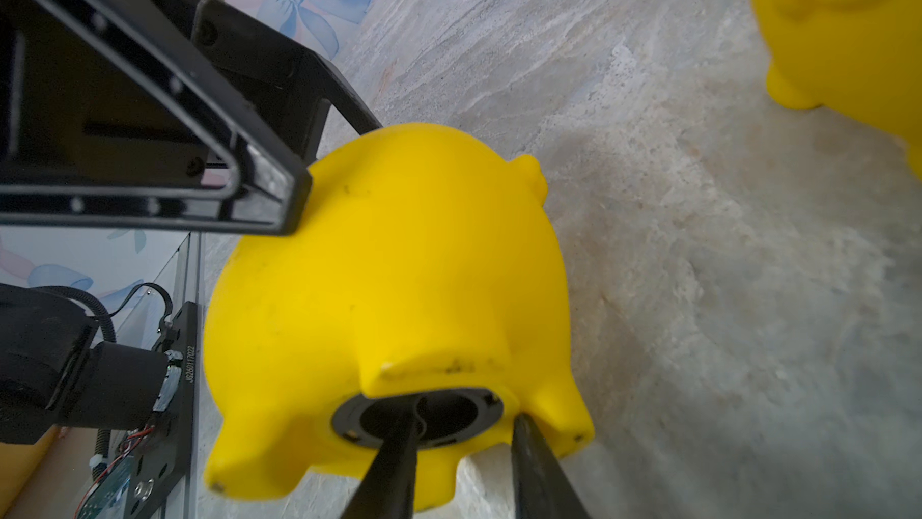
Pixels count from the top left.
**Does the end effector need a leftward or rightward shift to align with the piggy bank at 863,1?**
right

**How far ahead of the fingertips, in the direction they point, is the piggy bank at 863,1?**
1.4 cm

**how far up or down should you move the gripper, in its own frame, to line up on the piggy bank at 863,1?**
9.6 cm up

